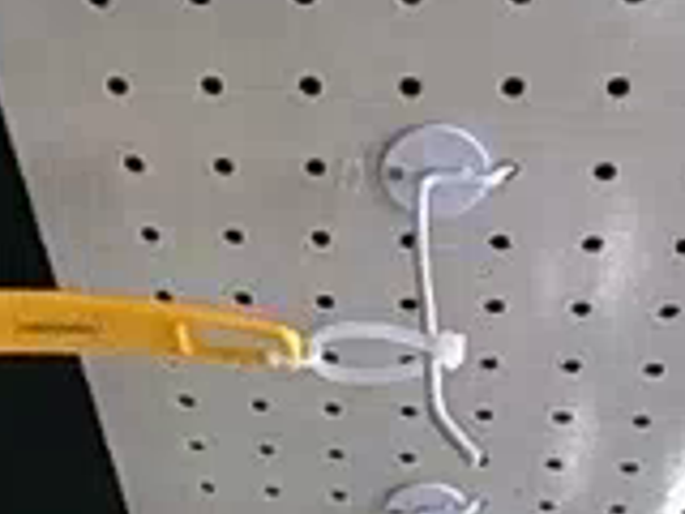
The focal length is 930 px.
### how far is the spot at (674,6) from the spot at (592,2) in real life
It comes to 0.8 inches.

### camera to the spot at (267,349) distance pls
Roughly 9.2 inches.

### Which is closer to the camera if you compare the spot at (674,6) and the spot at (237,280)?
Looks like the spot at (674,6).

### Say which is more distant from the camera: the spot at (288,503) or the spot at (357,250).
Farther: the spot at (288,503)

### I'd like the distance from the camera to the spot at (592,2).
The camera is 9.6 inches from the spot at (592,2).

